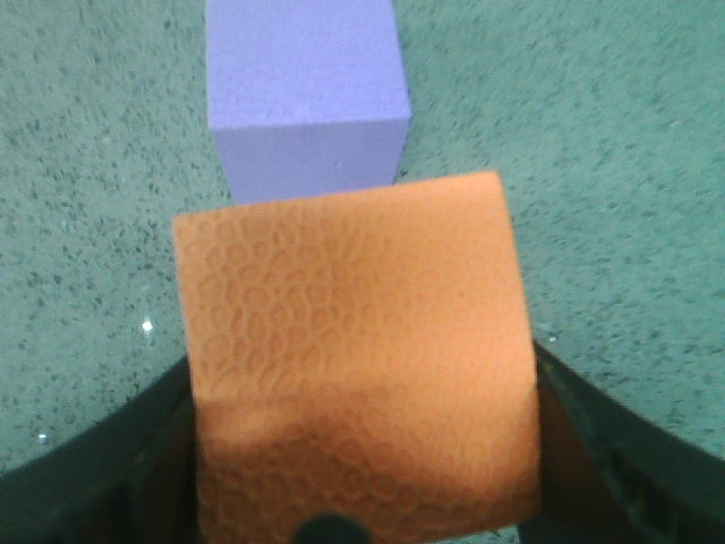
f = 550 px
### Compute the depth of point 602,173 in camera coordinates. Reply in plain English.
That's 23.1 cm.

### What is the depth value of point 164,360? Reply in plain English.
Depth: 19.2 cm.

### What's the distance to point 198,519 from the camera position? Reply in plain English.
The camera is 8.6 cm from point 198,519.

### What is the depth value of point 457,388? Reply in plain English.
9.2 cm from the camera.

### Along the viewing direction, how far away is point 427,491? Reply in plain English.
Approximately 8.8 cm.

### Camera-to-point 429,452 range? Reply in plain English.
Point 429,452 sits about 8.9 cm away.

### Depth reading at point 625,135? Reply in plain English.
About 23.8 cm.

